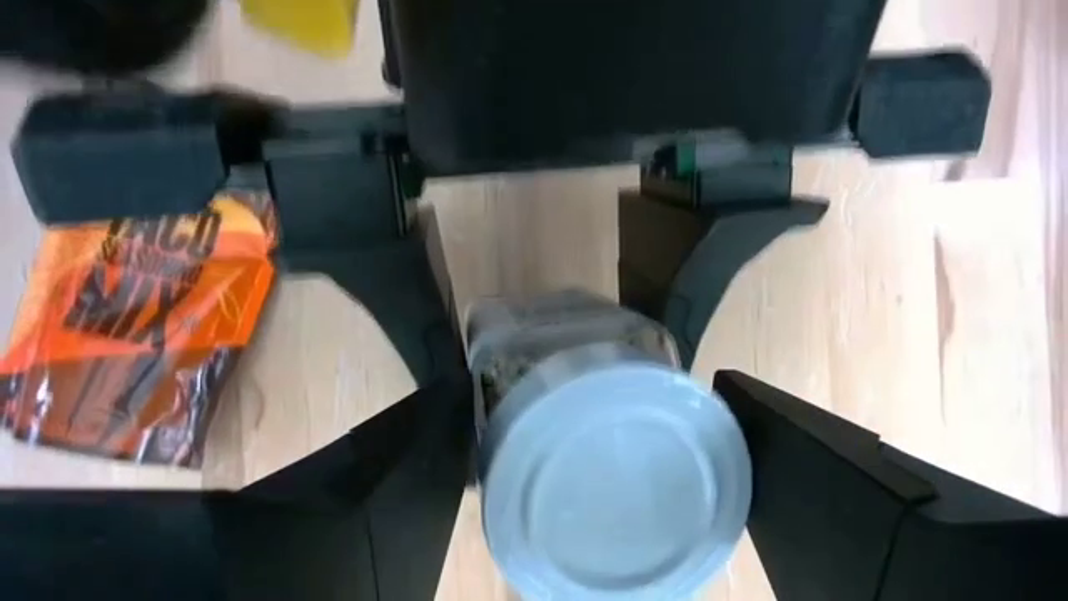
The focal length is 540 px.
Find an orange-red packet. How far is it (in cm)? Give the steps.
Location: (151, 286)
Endpoints: (30, 277), (239, 350)
Size in the image = sqrt((239 - 30)^2 + (350 - 277)^2) = 221 px
Physical size ≈ 7.2 cm
Depth = focal length * physical size / size in the image = 540 * 7.2 / 221 = 17.6 cm
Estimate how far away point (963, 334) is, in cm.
20.7
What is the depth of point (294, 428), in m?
0.194
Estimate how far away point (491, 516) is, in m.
0.081
